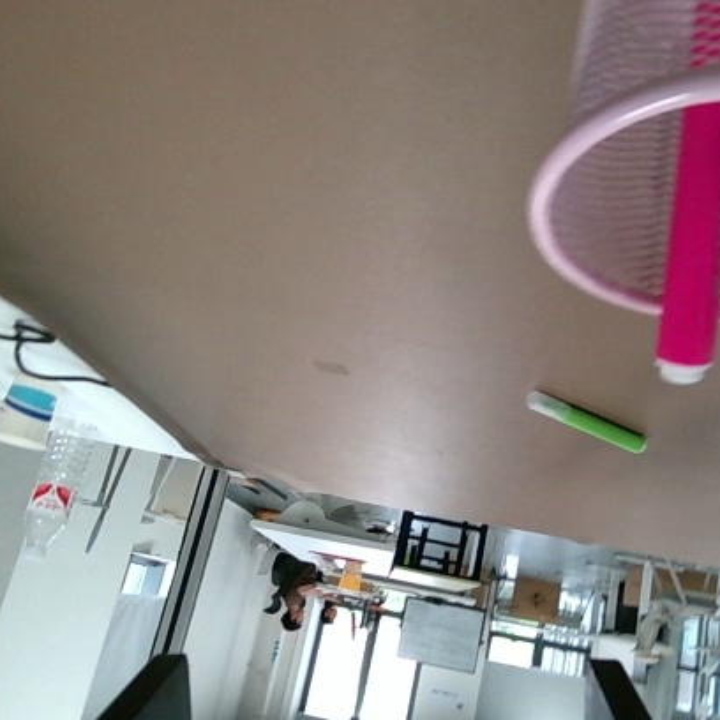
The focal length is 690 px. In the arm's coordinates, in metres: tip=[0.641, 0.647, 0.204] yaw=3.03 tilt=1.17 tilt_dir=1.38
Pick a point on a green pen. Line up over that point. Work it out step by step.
Green pen: pixel (544, 405)
Going straight down, the gripper lands at: (525, 14)
Error right in the picture ≈ 0.061 m
Error up in the picture ≈ -0.354 m
Picture right, in the arm's axes = (cos(yaw), sin(yaw)) = (cos(3.03), sin(3.03)) = (-0.994, 0.111)
Picture up, in the arm's axes = (-sin(yaw), cos(yaw)) = (-0.111, -0.994)
Move = error right * picture right + error up * picture up = 0.061 * (-0.994, 0.111) + (-0.354) * (-0.111, -0.994) = (-0.021, 0.359) m
Target = tip + move = (0.641, 0.647) + (-0.021, 0.359) = (0.620, 1.006) m
Length of the move = sqrt((-0.021)^2 + 0.359^2) = 0.360 m
Lined up to begin with (within 0.02 m)? 0.360 >= 0.02, so no
